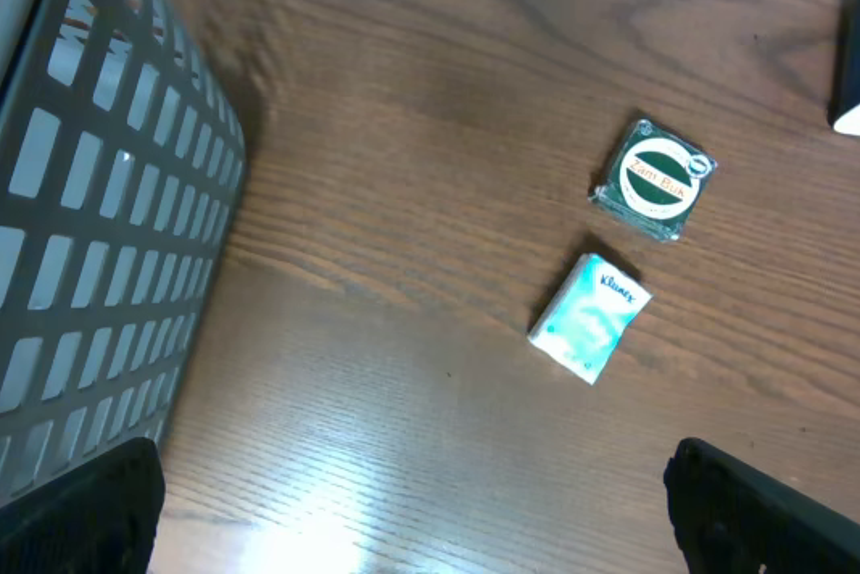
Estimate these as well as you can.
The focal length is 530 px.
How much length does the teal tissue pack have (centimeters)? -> 7.2
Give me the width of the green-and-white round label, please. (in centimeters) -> 5.6
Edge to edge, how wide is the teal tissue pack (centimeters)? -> 4.9
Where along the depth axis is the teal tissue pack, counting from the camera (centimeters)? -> 34.8
